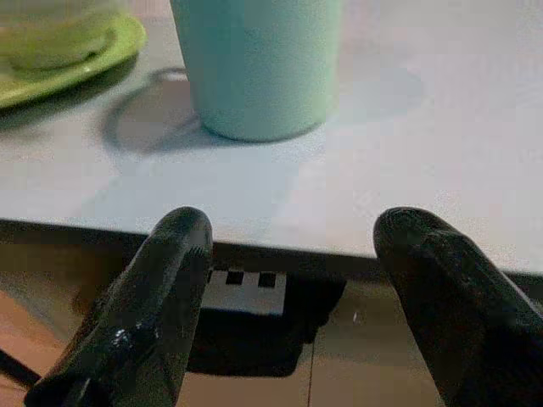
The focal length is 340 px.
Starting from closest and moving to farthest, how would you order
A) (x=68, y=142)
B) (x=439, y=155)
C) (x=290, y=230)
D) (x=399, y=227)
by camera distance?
1. (x=399, y=227)
2. (x=290, y=230)
3. (x=439, y=155)
4. (x=68, y=142)

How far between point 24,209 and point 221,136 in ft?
0.310

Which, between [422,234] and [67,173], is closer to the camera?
[422,234]

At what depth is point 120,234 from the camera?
13.5cm

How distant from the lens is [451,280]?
65 millimetres

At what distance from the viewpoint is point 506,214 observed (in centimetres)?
12.8

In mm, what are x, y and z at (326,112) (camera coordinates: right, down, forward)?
(31, -47, 184)

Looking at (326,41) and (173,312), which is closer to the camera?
(173,312)

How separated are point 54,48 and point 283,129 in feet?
0.569

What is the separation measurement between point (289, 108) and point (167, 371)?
133mm

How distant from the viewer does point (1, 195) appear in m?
0.154

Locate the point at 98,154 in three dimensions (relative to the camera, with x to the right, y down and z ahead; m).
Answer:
(-0.087, -0.022, 0.172)

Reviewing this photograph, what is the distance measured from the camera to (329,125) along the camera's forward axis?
0.176m

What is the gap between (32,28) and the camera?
0.206 meters

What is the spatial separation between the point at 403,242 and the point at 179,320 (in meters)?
0.055

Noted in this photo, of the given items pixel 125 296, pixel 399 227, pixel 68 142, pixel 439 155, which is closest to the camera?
pixel 125 296

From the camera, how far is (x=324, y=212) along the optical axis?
133 mm

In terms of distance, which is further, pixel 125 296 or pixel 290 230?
pixel 290 230

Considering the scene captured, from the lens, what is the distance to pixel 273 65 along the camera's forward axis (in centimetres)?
15.0

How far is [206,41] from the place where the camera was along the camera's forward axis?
0.148m

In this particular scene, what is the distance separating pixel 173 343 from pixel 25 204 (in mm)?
124

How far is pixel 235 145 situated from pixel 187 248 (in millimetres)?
102

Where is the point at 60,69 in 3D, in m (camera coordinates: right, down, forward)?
(-0.146, -0.090, 0.238)
